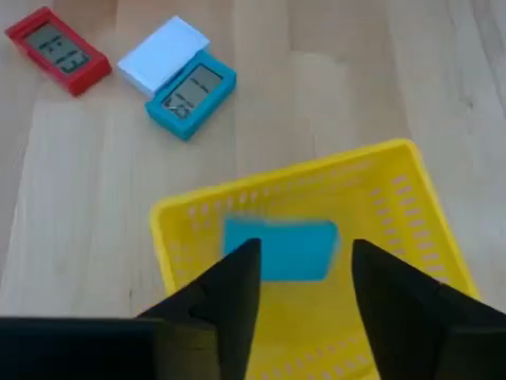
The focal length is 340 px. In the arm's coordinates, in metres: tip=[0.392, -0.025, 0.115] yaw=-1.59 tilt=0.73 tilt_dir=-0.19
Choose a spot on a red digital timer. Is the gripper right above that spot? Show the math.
Red digital timer: at (50, 41)
Going straight down, the gripper lands at: (262, 290)
Error right in the picture ≈ -0.158 m
Error up in the picture ≈ 0.166 m
Picture right, in the arm's axes = (cos(yaw), sin(yaw)) = (cos(-1.59), sin(-1.59)) = (-0.019, -1.000)
Picture up, in the arm's axes = (-sin(yaw), cos(yaw)) = (1.000, -0.019)
Move = error right * picture right + error up * picture up = -0.158 * (-0.019, -1.000) + 0.166 * (1.000, -0.019) = (0.169, 0.155) m
Goal = tip + move = (0.392, -0.025) + (0.169, 0.155) = (0.561, 0.130) m
Length of the move = sqrt(0.169^2 + 0.155^2) = 0.229 m
Lined up (within 0.02 m)? 0.229 >= 0.02, so no
